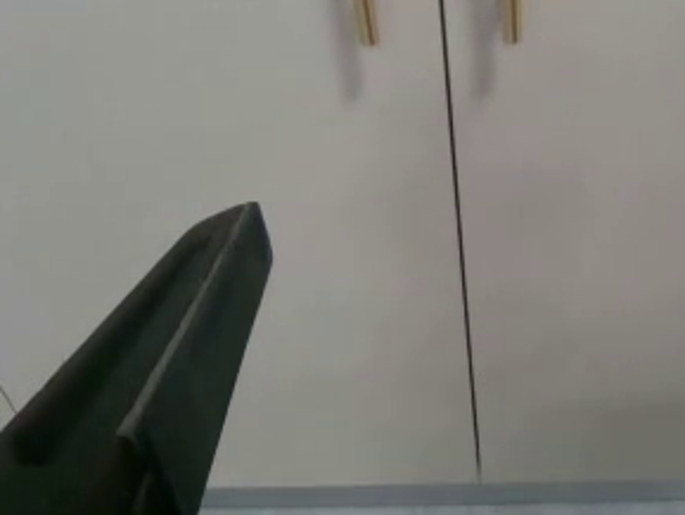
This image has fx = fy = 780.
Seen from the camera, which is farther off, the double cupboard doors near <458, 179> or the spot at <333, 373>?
the spot at <333, 373>
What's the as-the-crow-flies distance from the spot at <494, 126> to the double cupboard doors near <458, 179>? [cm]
4.6 centimetres
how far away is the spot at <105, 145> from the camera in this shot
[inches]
21.2 inches
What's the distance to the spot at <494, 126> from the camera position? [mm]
481 millimetres
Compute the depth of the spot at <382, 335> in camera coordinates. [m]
0.611 metres
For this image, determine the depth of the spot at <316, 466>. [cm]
72.7 centimetres
